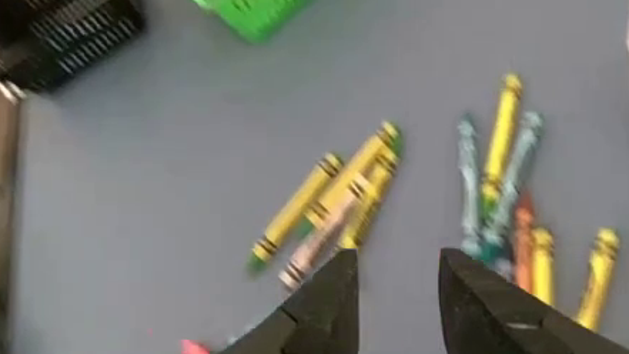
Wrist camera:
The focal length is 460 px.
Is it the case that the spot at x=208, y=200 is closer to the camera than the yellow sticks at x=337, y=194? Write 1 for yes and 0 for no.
0
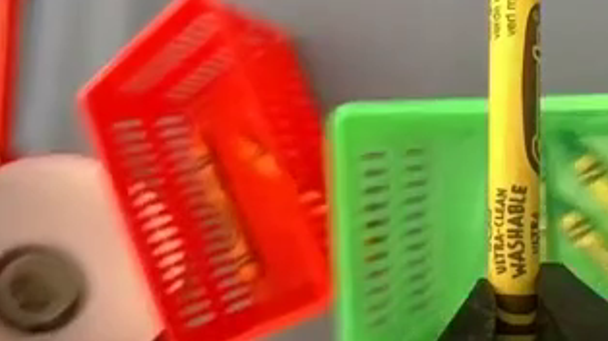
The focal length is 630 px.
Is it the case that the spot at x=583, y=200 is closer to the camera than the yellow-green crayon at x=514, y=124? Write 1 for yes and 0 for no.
0
